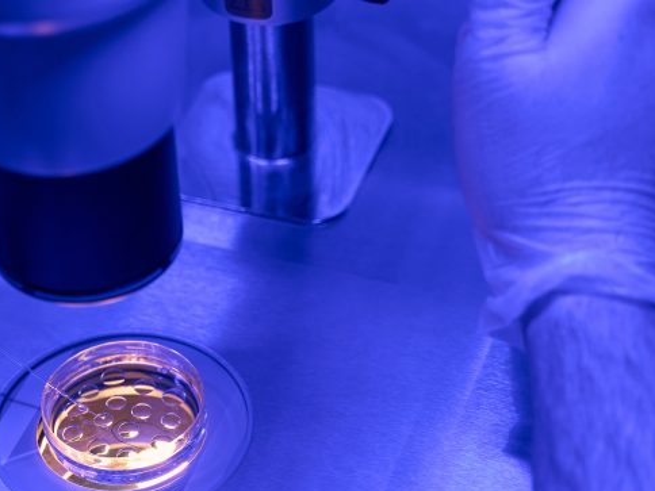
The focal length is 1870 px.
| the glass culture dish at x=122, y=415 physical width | 6.0 centimetres. |
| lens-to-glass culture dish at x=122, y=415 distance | 65.6 centimetres. |
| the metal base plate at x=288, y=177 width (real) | 7.8 centimetres. |
